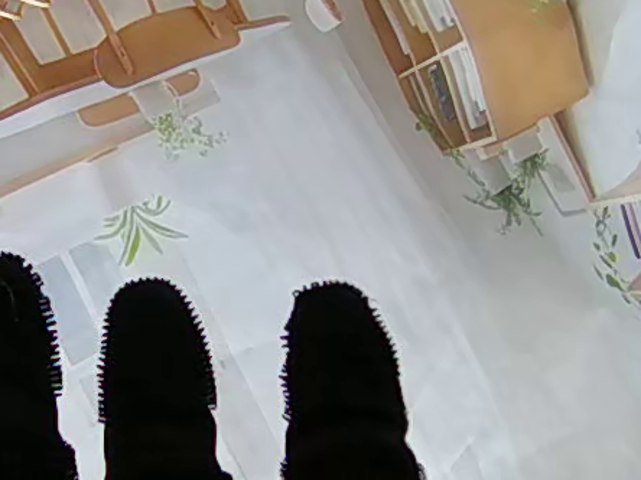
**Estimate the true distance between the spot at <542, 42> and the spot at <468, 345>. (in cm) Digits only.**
43.6

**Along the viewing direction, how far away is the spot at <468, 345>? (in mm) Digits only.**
926

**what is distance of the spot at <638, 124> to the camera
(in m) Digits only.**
1.181

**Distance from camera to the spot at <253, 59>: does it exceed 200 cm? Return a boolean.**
False

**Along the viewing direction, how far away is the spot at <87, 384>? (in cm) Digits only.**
68.5

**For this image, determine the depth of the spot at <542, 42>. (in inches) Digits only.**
43.5

